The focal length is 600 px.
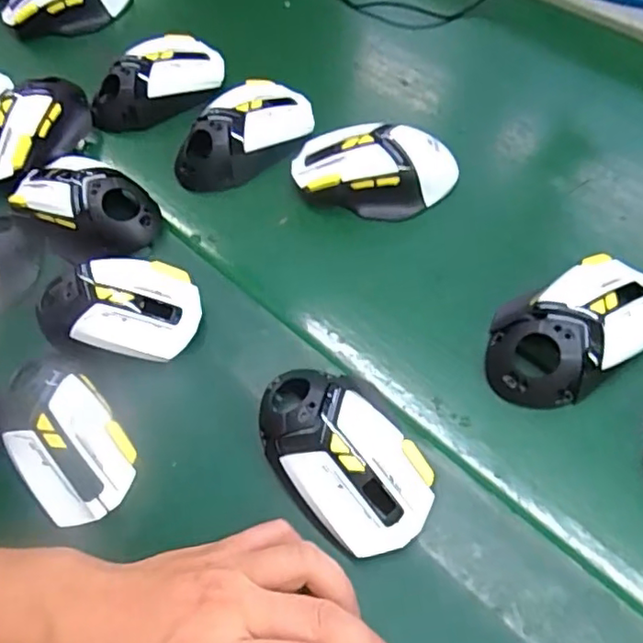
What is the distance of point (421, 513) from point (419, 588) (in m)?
0.039

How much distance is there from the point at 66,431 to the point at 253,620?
15.6 cm

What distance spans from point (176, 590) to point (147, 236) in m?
0.253

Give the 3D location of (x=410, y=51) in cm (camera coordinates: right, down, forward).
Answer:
(8.4, -25.6, 56.5)

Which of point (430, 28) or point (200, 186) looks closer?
point (200, 186)

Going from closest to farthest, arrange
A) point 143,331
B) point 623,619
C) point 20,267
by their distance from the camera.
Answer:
point 623,619, point 143,331, point 20,267

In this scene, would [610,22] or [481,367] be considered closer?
[481,367]

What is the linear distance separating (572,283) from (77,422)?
0.308m

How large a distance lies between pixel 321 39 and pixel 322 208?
0.901ft

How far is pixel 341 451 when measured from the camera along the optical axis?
12.45 inches

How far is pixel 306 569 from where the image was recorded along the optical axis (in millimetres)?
288

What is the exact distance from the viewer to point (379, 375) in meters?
0.382

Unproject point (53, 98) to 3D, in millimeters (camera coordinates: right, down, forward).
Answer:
(-221, -184, 491)

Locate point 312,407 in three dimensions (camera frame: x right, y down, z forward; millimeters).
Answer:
(-5, 48, 335)

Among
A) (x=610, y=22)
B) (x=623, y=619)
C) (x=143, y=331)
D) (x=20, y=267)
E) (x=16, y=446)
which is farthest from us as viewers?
(x=610, y=22)

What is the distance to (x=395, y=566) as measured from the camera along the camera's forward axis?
12.60 inches

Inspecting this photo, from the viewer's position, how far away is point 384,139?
0.435 m

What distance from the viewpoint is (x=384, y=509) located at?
0.315m

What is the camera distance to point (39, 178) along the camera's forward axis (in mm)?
449

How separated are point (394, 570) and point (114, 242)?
0.296 m

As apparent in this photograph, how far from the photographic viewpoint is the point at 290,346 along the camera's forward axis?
39.5 centimetres

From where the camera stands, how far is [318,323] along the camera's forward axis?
0.404 m
